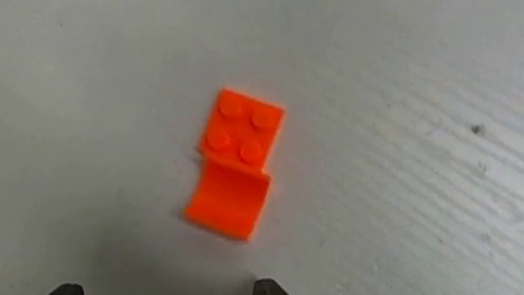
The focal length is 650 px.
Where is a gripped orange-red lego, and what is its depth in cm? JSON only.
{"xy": [241, 132], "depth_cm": 15.2}
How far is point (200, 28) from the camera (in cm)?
15.7
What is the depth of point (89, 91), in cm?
16.1
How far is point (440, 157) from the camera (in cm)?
14.8
